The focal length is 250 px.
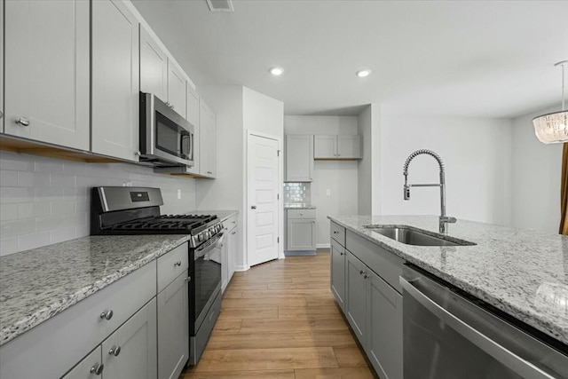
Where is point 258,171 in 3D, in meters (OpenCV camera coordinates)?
(-0.40, -0.28, 3.96)

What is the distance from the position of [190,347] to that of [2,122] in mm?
1505

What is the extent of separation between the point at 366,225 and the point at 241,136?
2.43 m

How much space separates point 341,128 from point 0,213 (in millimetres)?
5048

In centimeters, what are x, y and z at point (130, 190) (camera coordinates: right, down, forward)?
(-118, 1, 192)

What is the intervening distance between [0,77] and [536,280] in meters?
1.72

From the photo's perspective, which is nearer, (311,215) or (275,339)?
(275,339)

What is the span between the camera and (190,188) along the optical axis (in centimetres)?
347

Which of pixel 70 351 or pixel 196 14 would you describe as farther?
pixel 196 14

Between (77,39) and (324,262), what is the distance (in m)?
3.94

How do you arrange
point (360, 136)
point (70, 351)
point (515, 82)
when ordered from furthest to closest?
point (360, 136), point (515, 82), point (70, 351)

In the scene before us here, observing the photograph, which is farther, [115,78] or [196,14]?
[196,14]

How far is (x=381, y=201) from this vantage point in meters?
4.79

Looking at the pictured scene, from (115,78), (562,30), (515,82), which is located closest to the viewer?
(115,78)

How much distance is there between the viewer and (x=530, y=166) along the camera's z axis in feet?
16.4

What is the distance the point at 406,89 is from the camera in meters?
3.94

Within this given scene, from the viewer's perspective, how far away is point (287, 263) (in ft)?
13.4

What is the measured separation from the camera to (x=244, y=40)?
104 inches

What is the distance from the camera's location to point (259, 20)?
233 cm

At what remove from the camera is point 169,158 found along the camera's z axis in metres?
1.84

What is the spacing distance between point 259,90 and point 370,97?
188 cm

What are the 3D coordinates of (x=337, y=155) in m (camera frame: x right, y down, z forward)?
(1.06, -0.66, 4.93)

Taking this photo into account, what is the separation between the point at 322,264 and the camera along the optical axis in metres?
4.07
